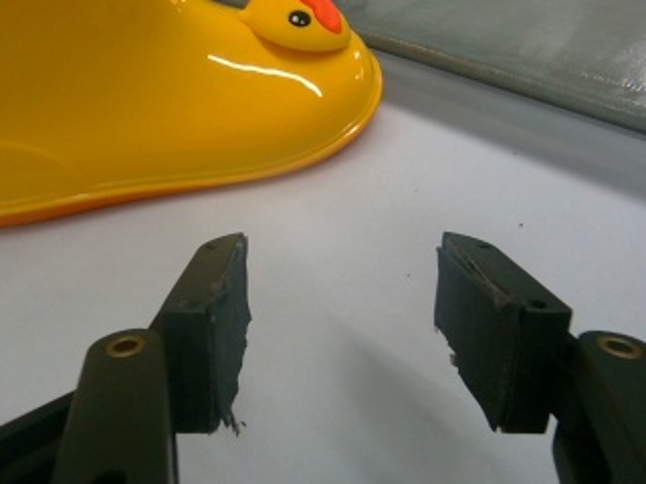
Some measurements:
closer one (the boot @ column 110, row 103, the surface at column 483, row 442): The surface at column 483, row 442
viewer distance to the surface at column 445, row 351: 13.6 centimetres
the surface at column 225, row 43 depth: 16.9 centimetres
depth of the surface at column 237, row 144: 17.4 centimetres
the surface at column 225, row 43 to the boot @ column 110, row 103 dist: 5.0 centimetres
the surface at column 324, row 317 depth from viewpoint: 14.5 centimetres
